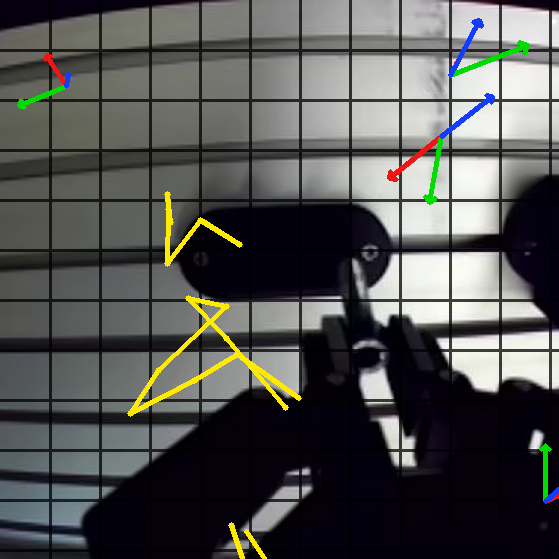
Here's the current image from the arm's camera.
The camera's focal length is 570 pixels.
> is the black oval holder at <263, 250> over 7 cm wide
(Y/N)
N.
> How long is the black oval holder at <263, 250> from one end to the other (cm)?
10.6 cm.
